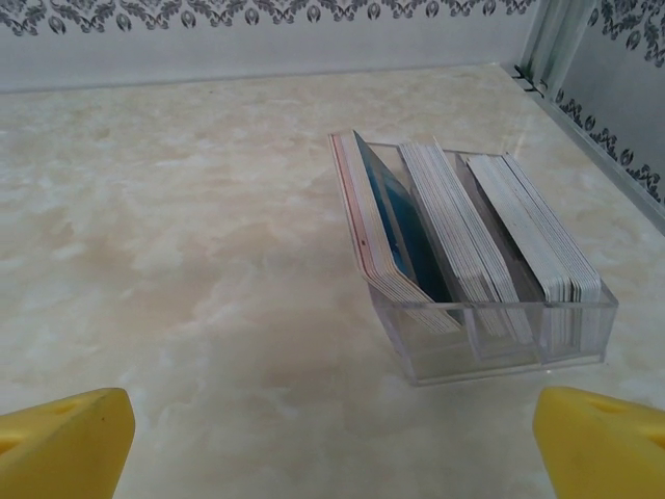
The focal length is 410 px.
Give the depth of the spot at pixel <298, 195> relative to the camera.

10.8 inches

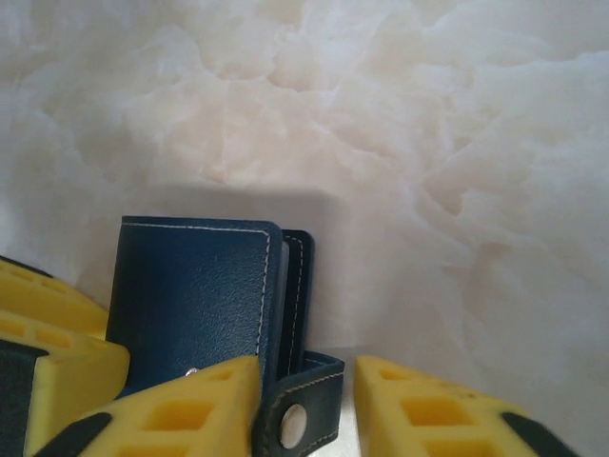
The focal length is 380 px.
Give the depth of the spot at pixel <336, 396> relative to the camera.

4.2 inches

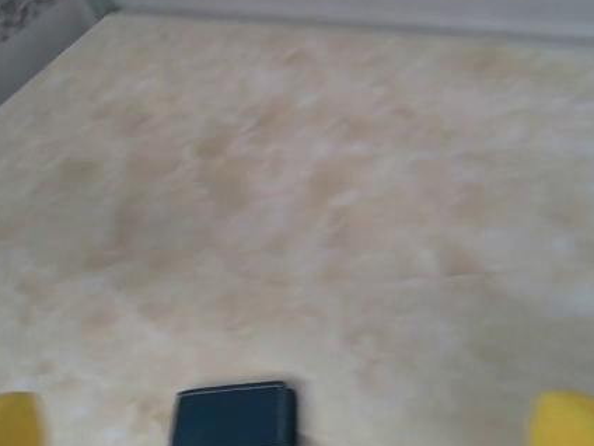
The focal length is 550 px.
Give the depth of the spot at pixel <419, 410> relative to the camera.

12.5 inches

